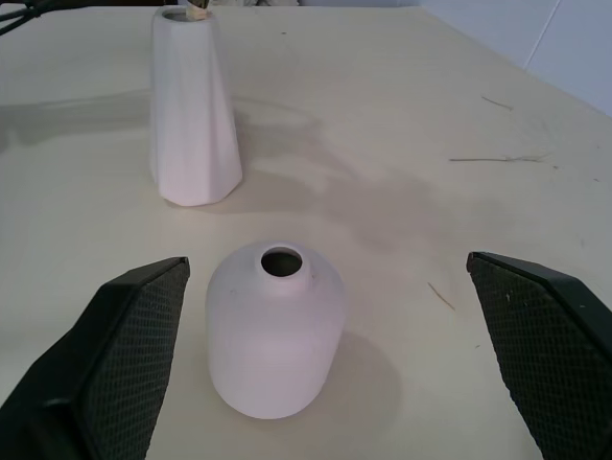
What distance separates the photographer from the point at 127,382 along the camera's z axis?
0.07m

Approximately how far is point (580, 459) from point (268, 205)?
1.002 feet

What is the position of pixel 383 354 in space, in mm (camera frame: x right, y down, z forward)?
(48, 77, 255)

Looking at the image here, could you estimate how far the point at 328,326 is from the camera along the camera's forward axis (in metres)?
0.19

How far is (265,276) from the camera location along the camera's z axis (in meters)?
0.18

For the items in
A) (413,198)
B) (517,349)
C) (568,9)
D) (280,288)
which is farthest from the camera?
(568,9)

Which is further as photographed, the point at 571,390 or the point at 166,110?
the point at 166,110

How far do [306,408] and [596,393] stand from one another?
185mm

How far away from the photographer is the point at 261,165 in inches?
15.42

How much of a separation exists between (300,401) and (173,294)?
0.14 meters

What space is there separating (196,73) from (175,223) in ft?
0.38

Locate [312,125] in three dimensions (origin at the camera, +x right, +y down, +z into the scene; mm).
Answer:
(7, -114, 455)

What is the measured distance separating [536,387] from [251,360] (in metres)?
0.13

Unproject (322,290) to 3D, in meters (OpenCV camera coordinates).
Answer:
(0.007, 0.027, 0.185)

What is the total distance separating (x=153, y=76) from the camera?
0.941 feet

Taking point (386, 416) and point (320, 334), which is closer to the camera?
point (320, 334)

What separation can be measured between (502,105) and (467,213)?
278 mm

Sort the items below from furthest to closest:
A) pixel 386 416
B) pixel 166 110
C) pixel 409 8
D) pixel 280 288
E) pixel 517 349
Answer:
1. pixel 409 8
2. pixel 166 110
3. pixel 386 416
4. pixel 280 288
5. pixel 517 349

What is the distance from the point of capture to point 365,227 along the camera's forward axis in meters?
0.35

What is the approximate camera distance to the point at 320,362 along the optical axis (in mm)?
195

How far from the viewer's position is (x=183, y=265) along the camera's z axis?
0.328 ft

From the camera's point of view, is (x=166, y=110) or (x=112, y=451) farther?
(x=166, y=110)

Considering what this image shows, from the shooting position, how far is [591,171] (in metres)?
0.47
